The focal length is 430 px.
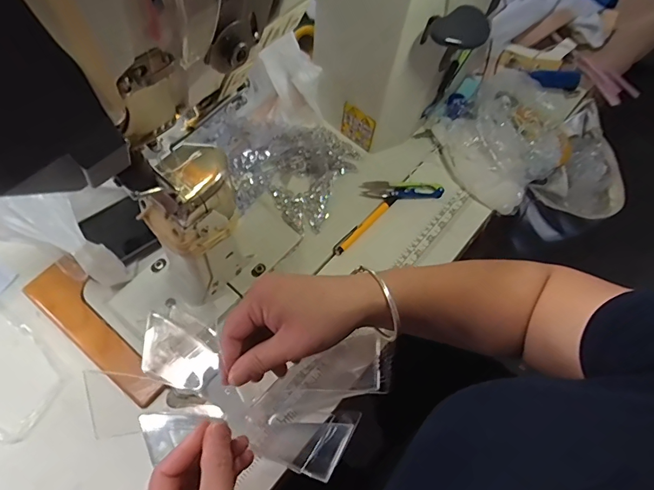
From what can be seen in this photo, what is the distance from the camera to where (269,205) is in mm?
527

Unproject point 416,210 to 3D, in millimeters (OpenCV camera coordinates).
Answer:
(113, -43, 540)

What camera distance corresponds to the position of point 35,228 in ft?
1.314

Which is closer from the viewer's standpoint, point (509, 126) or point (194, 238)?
point (194, 238)

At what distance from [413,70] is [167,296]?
14.42 inches

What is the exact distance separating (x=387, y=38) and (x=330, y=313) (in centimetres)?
28.9

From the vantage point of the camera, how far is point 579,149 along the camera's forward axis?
23.65 inches

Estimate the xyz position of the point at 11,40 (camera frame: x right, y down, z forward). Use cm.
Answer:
(-10.4, -6.8, 14.6)

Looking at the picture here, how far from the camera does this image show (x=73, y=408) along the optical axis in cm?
42.7

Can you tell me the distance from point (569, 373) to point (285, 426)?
0.256 m

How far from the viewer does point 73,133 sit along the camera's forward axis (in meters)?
0.187

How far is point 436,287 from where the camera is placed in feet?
1.139

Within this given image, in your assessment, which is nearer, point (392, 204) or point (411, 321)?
point (411, 321)

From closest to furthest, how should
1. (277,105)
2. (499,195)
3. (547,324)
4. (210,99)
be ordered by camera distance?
1. (210,99)
2. (547,324)
3. (499,195)
4. (277,105)

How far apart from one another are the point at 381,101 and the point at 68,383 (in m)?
0.450

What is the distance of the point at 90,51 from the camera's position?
0.562 feet

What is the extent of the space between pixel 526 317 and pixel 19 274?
0.556 m

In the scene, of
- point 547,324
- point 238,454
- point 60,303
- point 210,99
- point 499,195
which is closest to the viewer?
point 210,99

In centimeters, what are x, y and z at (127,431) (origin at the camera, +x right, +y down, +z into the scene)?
(-19.1, 17.9, 41.3)

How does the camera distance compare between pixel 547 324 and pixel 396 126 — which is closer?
pixel 547 324

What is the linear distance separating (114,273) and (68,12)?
1.100 feet

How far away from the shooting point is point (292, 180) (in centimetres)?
54.6

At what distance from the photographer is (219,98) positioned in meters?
0.280
